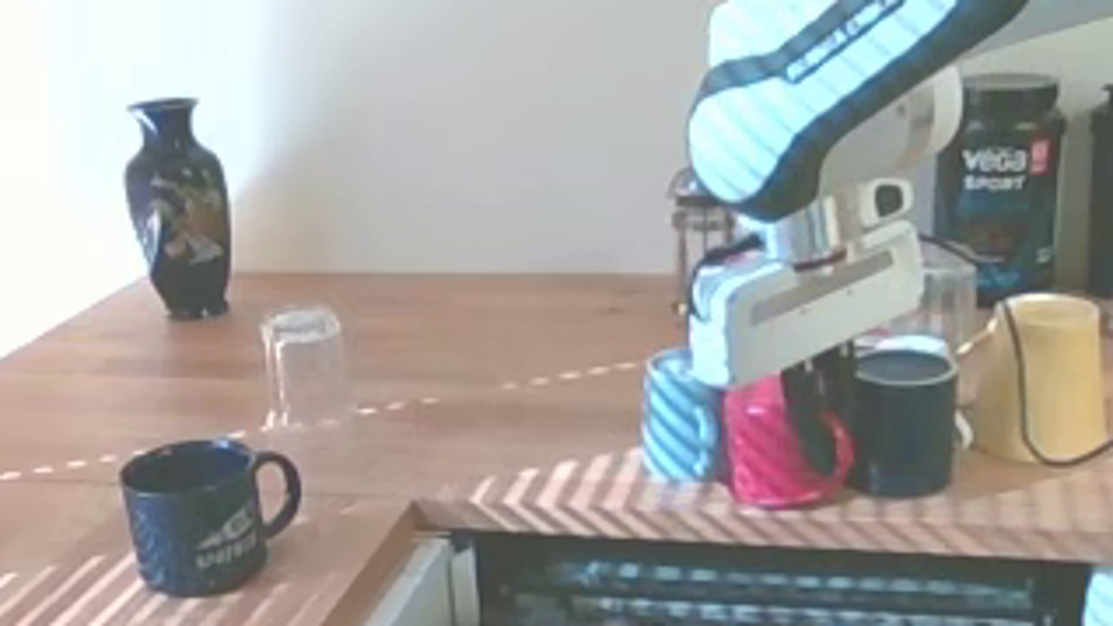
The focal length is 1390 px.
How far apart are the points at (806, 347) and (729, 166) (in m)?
0.211
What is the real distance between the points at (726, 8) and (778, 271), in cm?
17.7
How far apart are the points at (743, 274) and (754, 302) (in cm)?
2.3
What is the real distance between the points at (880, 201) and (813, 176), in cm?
18.6
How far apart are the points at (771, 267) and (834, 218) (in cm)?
5.2
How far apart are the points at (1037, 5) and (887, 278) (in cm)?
35.4
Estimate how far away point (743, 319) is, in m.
0.950
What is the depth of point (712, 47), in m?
0.923
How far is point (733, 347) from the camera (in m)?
0.946
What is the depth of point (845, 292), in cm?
99.1
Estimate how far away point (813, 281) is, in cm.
97.7
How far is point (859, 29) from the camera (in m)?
0.722
